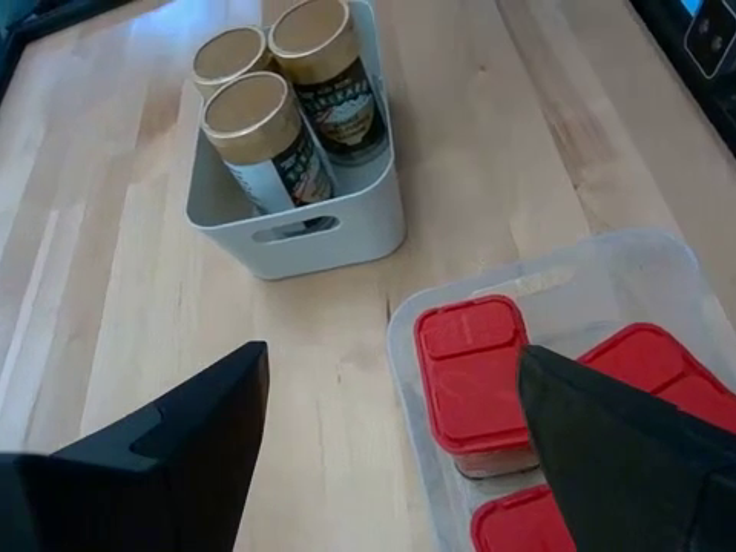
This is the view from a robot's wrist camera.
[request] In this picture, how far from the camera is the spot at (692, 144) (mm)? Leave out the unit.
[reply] 341
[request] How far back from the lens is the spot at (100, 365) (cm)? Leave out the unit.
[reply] 37.6
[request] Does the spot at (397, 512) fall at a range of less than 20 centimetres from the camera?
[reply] no
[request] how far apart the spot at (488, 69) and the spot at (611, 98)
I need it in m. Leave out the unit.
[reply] 0.101
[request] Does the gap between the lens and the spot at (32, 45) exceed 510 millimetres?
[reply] yes
